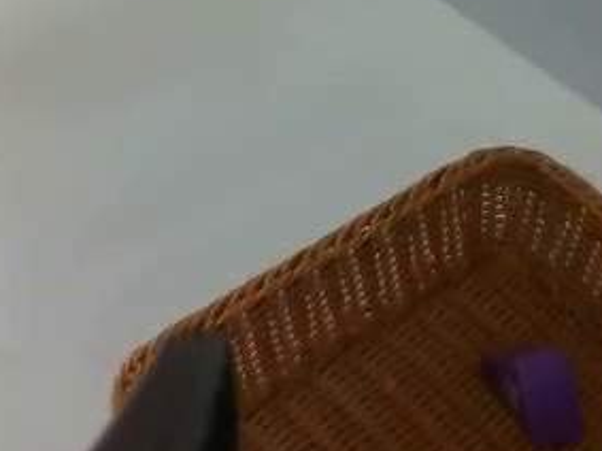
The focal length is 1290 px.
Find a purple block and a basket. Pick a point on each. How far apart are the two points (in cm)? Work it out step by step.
Purple block: at (532, 379), depth: about 65.9 cm
Basket: at (375, 432), depth: about 65.8 cm
Offset in the image plane: about 8.4 cm
Depth offset = 65.9 - 65.8 = 0.1 cm
Distance = sqrt(offset in the image plane^2 + depth offset^2) = sqrt(8.4^2 + 0.1^2) = 8.4 cm
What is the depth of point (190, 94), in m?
0.86
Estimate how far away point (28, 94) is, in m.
0.85
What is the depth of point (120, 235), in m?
0.76
